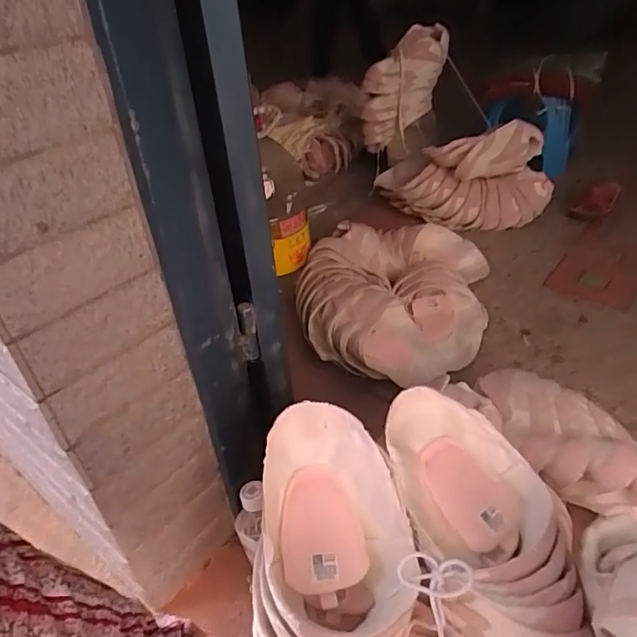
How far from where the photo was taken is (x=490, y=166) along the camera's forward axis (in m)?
1.381

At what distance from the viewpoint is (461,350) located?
1028mm

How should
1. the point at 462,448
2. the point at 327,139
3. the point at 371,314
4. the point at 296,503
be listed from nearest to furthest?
the point at 296,503, the point at 462,448, the point at 371,314, the point at 327,139

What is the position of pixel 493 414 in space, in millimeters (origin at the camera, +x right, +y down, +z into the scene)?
(244, 133, 720)

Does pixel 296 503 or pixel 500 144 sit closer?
pixel 296 503

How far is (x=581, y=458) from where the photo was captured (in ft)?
2.176

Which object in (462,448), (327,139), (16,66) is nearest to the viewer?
(16,66)

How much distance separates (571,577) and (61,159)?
22.87 inches

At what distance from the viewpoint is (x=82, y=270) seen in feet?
1.420

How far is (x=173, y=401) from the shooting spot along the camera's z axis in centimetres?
56.9

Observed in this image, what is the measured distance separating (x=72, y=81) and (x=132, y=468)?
0.380 m

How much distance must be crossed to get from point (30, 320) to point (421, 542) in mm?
404

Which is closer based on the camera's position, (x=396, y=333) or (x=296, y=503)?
(x=296, y=503)

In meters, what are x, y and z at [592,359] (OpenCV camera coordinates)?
(0.553, 0.082, 1.045)

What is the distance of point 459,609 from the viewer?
47.1 cm

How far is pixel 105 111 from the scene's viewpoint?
0.405m

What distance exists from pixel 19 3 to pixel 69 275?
0.632 feet

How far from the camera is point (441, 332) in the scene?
107.0 centimetres

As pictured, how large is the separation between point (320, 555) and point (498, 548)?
7.24 inches

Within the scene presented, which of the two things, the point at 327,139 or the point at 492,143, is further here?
the point at 327,139

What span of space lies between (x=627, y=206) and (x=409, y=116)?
2.368 feet

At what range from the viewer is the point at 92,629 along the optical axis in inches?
8.86

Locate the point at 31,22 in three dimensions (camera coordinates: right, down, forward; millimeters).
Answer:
(-195, -201, 351)
